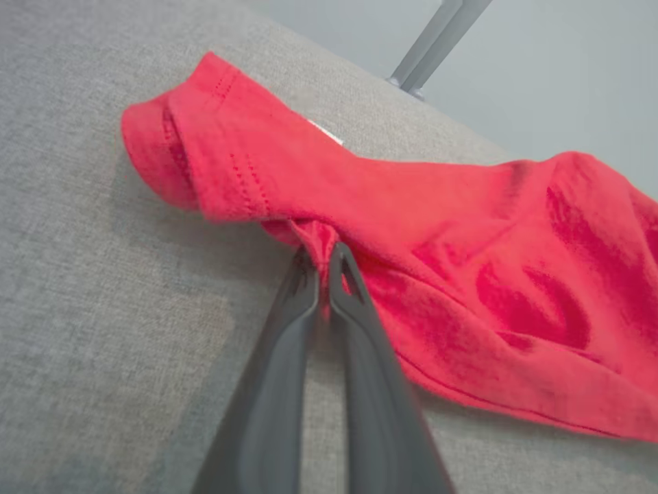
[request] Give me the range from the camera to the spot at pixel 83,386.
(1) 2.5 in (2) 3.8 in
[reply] (2)
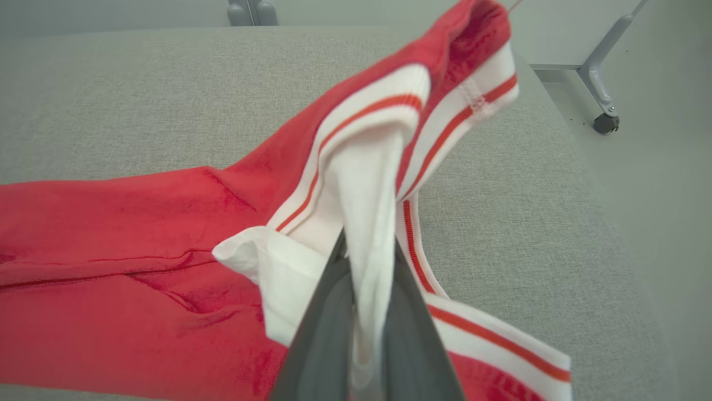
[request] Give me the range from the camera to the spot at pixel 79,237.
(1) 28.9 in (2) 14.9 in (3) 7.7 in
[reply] (3)
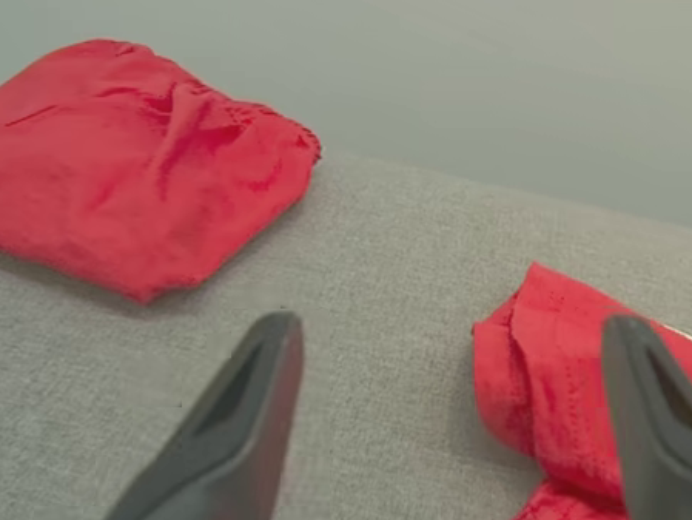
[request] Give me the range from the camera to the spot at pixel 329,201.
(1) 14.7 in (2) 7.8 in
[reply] (1)
